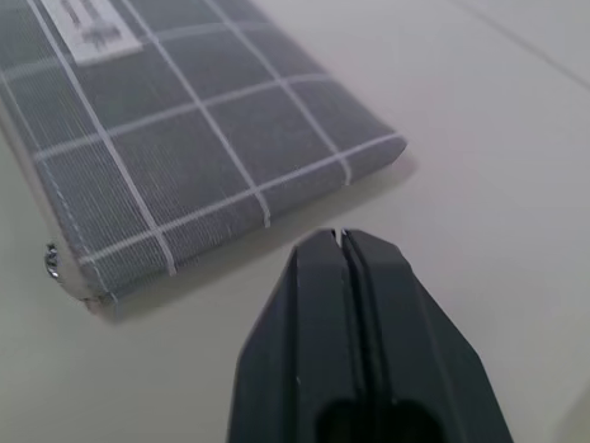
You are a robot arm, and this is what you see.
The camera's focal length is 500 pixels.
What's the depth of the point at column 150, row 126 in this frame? Roughly 16.4 centimetres.
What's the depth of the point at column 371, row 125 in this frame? Roughly 18.9 centimetres.
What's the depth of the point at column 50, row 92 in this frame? Roughly 16.5 centimetres.
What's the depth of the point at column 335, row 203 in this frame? Roughly 17.4 centimetres.
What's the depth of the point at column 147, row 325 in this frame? Roughly 14.1 centimetres.
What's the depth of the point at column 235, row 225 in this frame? Roughly 15.3 centimetres.
